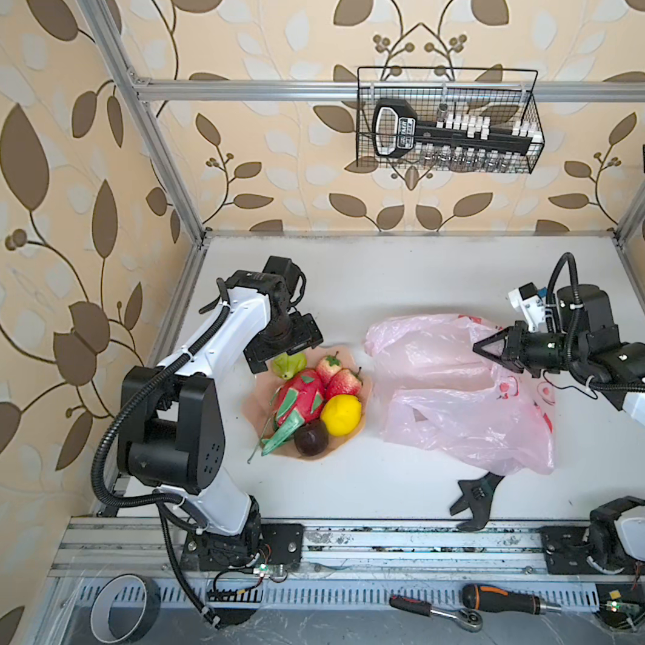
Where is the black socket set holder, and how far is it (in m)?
(397, 131), 0.855 m
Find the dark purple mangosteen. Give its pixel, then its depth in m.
(311, 438), 0.784 m
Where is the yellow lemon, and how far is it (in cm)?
(341, 415), 82.6 cm
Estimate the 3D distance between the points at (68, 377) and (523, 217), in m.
1.085
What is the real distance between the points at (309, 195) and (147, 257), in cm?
41.3
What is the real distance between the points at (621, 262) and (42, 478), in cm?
130.5
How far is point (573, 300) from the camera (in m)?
0.615
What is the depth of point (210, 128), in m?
1.020
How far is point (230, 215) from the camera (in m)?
1.220
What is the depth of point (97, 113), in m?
0.854
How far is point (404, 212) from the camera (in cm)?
121.3
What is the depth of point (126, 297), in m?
0.964
